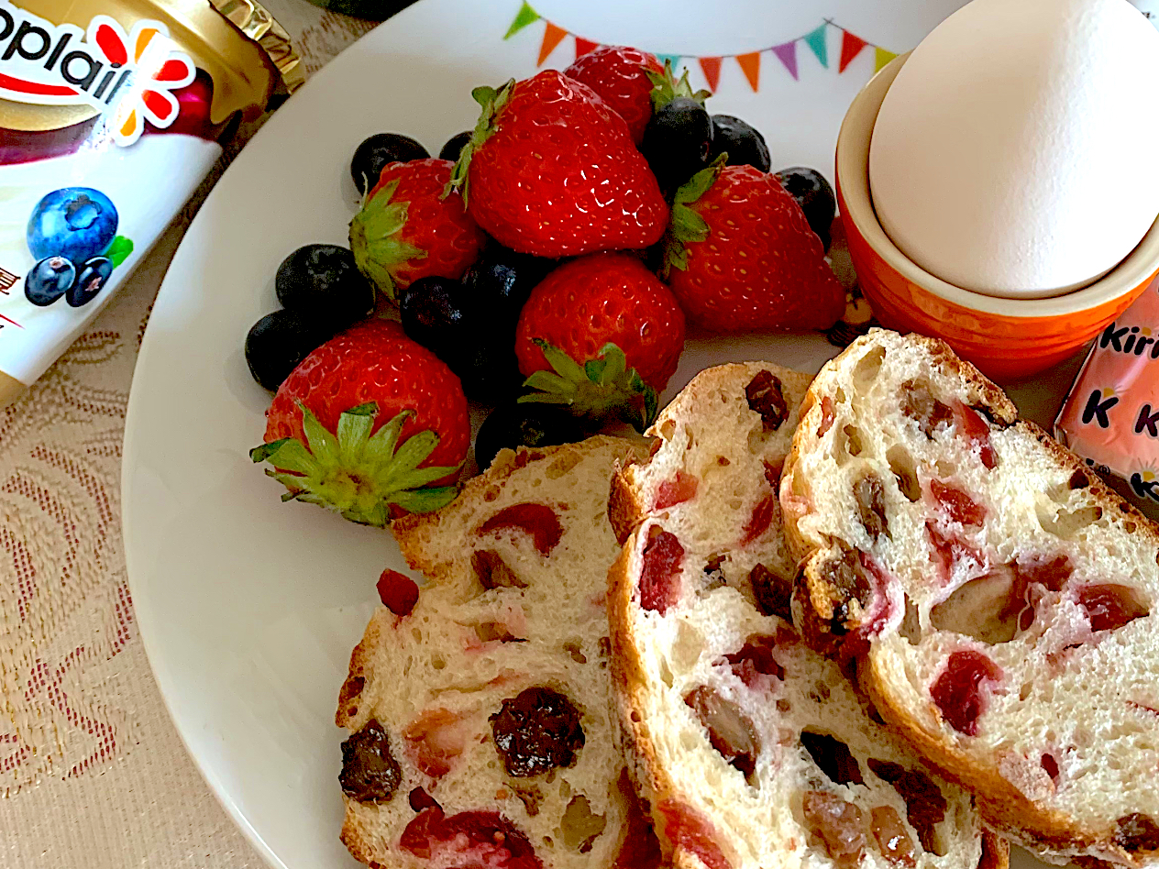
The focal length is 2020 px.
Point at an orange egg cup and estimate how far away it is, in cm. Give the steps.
Pixel: (965, 309)
Edges: (843, 221), (1111, 318)
Apparent size = √((1111 − 843)² + (318 − 221)²) = 285 px
Actual size ≈ 4.2 cm
Distance = focal length × actual size / apparent size = 2020 × 4.2 / 285 = 29.8 cm
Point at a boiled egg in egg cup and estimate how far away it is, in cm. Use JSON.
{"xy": [1017, 176], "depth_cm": 28.3}
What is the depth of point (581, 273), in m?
0.300
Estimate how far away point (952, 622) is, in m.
0.279
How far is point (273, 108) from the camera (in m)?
0.333
